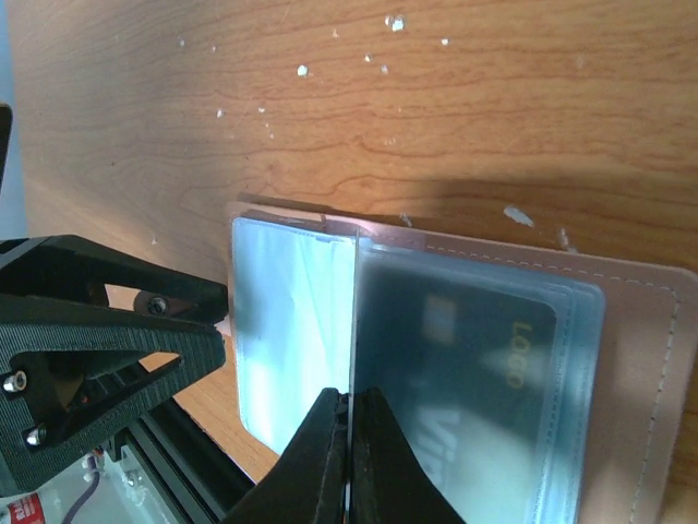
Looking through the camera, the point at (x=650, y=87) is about 7.9cm away.
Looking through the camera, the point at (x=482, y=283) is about 9.9cm away.
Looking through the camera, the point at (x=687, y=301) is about 7.9cm away.
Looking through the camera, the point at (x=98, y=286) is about 18.8cm away.
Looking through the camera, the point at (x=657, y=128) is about 7.9cm away.
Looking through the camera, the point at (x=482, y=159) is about 10.4cm away.
